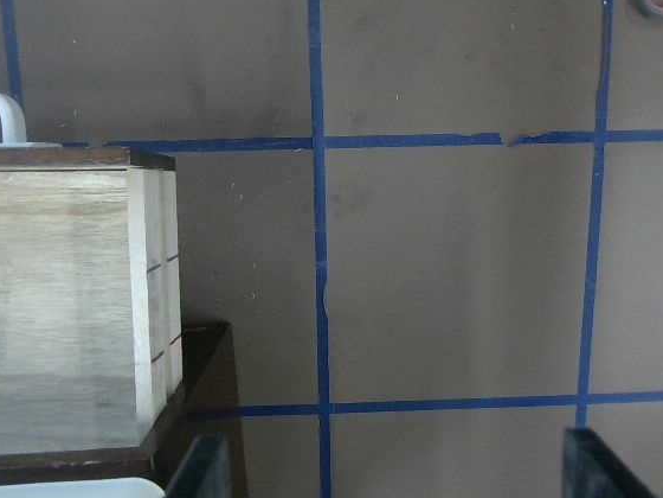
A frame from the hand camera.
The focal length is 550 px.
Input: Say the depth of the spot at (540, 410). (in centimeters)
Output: 50.3 cm
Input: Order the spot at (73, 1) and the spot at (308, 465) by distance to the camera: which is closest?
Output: The spot at (73, 1)
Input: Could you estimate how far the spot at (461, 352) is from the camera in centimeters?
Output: 49.2 cm
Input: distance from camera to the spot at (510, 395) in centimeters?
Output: 50.0 cm
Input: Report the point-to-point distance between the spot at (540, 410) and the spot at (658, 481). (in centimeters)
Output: 14.3 cm
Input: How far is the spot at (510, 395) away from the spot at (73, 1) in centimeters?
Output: 49.8 cm
